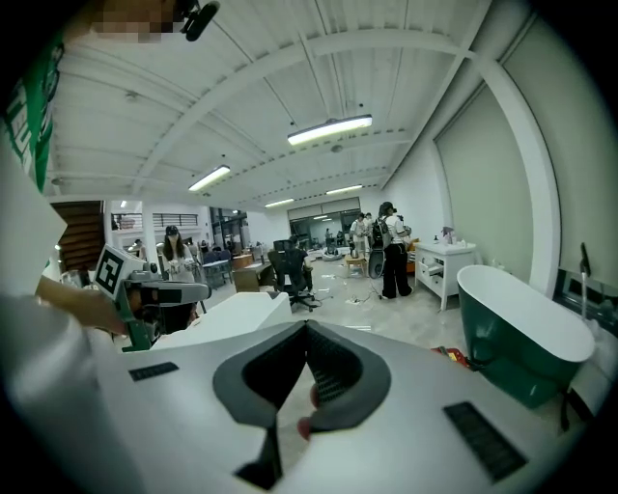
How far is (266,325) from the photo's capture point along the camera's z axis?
1.095 metres

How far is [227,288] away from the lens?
3.866 meters

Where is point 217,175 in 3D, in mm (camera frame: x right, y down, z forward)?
(-1698, -1420, 2337)

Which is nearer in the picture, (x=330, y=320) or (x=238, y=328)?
(x=238, y=328)

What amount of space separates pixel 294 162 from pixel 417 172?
2580 millimetres

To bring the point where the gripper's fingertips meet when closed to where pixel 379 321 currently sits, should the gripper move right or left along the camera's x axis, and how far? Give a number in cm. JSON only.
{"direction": "right", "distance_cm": 90.7}

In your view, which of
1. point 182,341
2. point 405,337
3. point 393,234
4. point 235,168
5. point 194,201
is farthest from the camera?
point 194,201

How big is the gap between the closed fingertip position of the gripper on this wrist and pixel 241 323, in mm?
1232

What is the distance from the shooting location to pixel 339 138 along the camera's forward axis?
7.582ft

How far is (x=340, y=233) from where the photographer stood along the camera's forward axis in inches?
188.54

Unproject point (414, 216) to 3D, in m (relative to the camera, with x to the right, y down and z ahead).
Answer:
(2.544, -0.796, 2.979)

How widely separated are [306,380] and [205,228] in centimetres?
594.4

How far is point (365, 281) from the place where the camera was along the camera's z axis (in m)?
3.057

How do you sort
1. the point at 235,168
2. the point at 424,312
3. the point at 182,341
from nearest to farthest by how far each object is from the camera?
the point at 182,341
the point at 424,312
the point at 235,168

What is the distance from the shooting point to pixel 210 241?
4.977 meters

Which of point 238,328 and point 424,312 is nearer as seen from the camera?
point 238,328

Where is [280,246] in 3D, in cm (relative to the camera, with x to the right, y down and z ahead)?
(-38.2, -4.9, 203.9)

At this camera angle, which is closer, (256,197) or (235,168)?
(235,168)

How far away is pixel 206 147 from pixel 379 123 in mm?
2943

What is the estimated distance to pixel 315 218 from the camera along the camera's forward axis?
4871 millimetres

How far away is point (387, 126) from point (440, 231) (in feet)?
6.727

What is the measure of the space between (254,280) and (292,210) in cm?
326.8

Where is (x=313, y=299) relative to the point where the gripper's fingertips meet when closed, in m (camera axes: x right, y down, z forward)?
(0.110, 0.834, 2.428)

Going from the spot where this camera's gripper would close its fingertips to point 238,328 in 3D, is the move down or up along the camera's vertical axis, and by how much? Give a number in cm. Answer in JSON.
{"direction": "down", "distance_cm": 56.1}

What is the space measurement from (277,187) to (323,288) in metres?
3.499

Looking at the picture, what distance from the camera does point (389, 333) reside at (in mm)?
1360

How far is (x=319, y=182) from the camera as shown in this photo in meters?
4.580
